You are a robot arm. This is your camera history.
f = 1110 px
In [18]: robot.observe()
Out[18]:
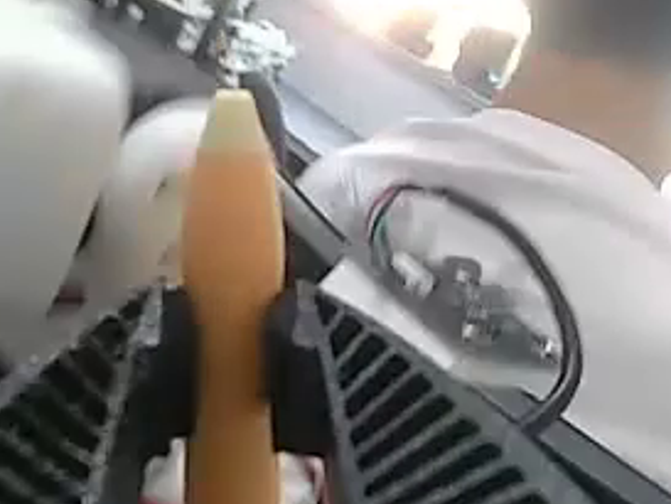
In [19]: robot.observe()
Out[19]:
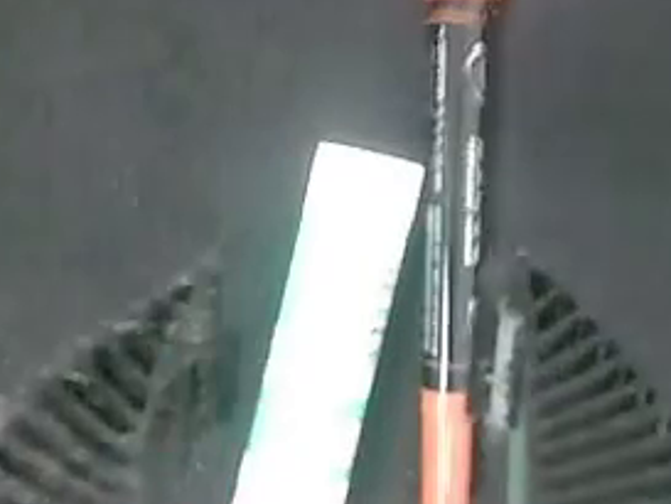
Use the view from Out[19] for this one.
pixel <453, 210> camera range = 216mm
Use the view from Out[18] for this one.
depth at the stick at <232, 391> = 132mm
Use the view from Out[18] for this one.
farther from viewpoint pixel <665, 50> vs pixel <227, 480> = pixel <665, 50>
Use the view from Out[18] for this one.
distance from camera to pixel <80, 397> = 110mm
